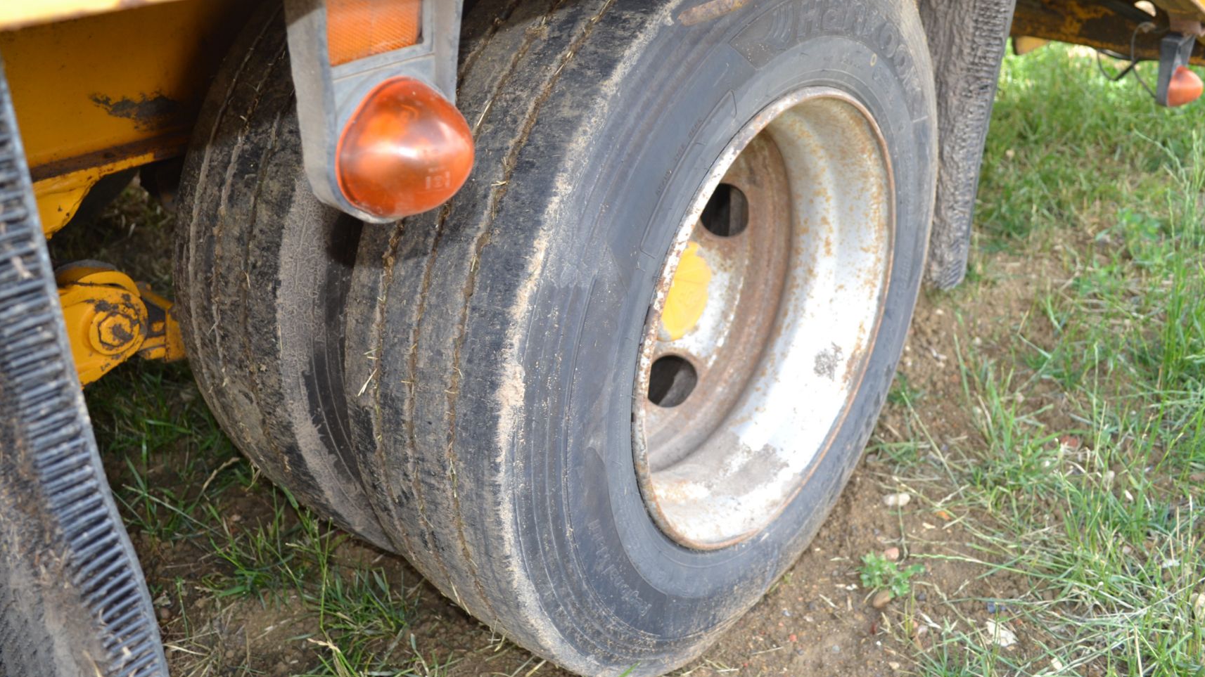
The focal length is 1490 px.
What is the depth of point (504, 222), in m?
1.13
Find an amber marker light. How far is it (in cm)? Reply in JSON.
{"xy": [402, 150], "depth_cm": 95.4}
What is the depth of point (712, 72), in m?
1.22
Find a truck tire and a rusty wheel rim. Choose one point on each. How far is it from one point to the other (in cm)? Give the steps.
Truck tire: pixel (605, 311), depth ≈ 118.3 cm
Rusty wheel rim: pixel (762, 318), depth ≈ 166.7 cm
Difference in the image plane ≈ 18.2 cm
Depth difference = 166.7 − 118.3 = 48.4 cm
Straight-line distance = √(difference in the image plane² + depth difference²) = √(18.2² + 48.4²) = 51.7 cm
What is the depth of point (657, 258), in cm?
121.7
